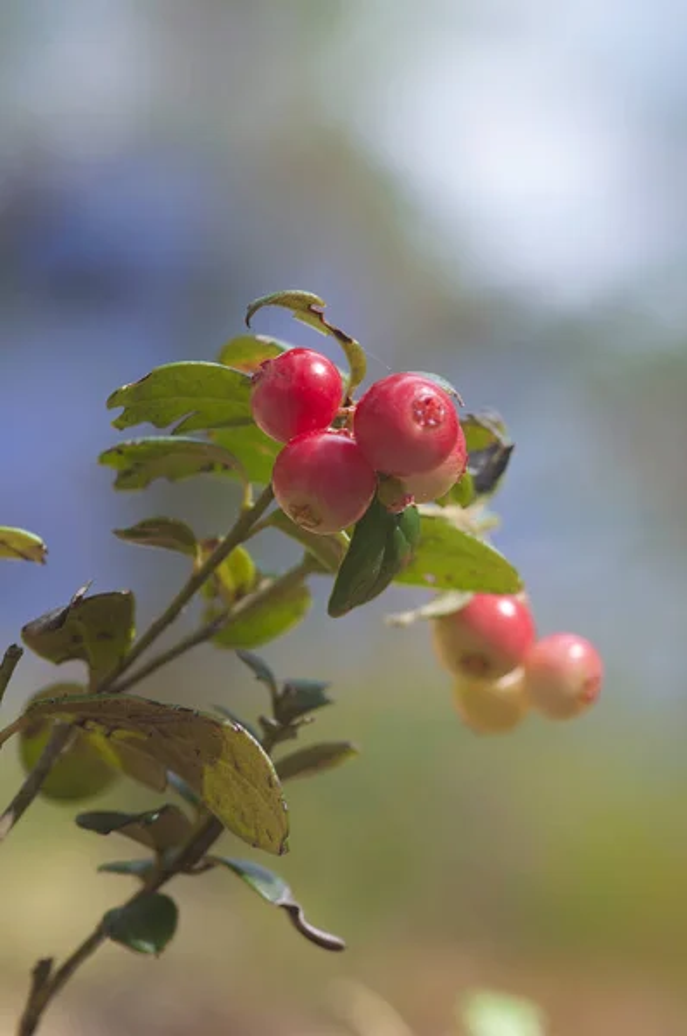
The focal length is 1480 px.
- the ripe red cranberry @ <406, 425> ↔ the green leaf @ <185, 397> distance: 2.3 cm
- lens-to-cluster of berry @ <358, 442> distance: 10.9 cm
- the ripe red cranberry @ <406, 425> depth: 10.6 cm
- farther object (point <178, 840> | point <294, 389>): Point <178, 840>
- range to the green leaf @ <185, 397>: 12.1 cm
- viewer distance to point <384, 563>: 11.3 cm
- depth at point <327, 518>: 10.7 cm
- measured distance point <294, 389> to the cluster of berry @ <358, 442>: 0.6 cm
